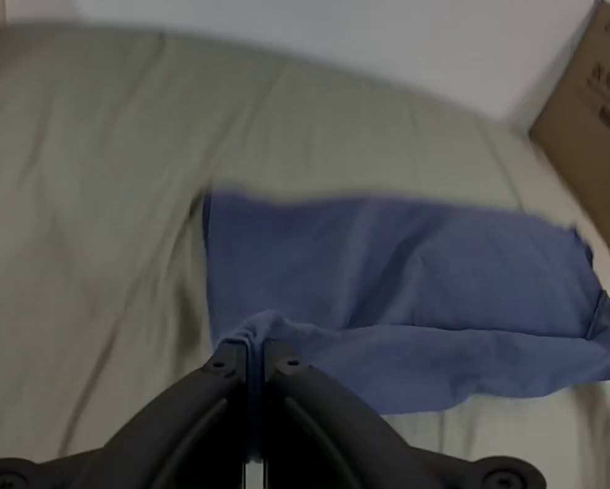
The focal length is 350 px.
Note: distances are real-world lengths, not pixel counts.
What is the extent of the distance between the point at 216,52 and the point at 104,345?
57.7 centimetres

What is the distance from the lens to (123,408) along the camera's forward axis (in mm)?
194

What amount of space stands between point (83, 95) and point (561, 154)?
1.113 metres

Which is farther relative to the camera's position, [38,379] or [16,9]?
[16,9]

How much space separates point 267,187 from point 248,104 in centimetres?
18.3

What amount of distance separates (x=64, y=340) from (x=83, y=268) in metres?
0.064

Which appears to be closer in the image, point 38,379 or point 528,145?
point 38,379

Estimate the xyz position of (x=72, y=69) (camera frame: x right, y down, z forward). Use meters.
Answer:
(-0.362, -0.272, 0.421)

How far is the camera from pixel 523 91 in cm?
83.4

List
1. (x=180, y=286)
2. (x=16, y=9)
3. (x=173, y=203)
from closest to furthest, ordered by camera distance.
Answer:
(x=180, y=286)
(x=173, y=203)
(x=16, y=9)

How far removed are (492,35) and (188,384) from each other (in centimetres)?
97.6

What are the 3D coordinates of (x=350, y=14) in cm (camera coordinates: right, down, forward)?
(11.6, -50.0, 66.5)

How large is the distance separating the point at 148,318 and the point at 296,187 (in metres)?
0.221

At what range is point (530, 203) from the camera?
583 mm

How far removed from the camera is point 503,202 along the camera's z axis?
0.540 metres

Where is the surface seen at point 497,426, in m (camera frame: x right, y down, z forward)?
(0.180, 0.169, 0.271)

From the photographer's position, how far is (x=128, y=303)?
9.48 inches

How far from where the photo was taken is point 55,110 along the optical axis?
348 mm

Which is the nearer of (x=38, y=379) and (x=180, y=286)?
(x=38, y=379)

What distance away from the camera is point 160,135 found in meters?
0.377

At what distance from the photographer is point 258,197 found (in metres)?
0.359

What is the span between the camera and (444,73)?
0.789 m

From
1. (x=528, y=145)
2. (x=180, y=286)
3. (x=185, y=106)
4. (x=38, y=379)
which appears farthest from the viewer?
(x=528, y=145)
